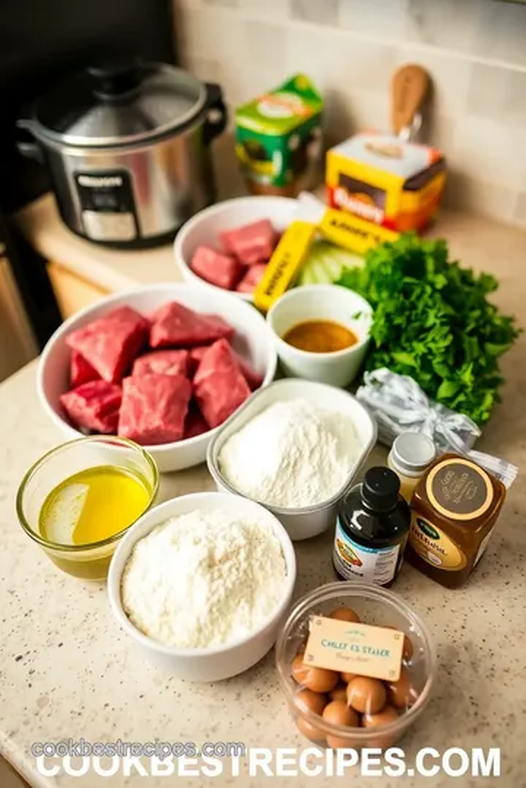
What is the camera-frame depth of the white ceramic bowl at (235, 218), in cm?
112.7
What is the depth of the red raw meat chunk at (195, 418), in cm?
85.0
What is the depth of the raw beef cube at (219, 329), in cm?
93.7
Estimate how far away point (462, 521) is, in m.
0.672
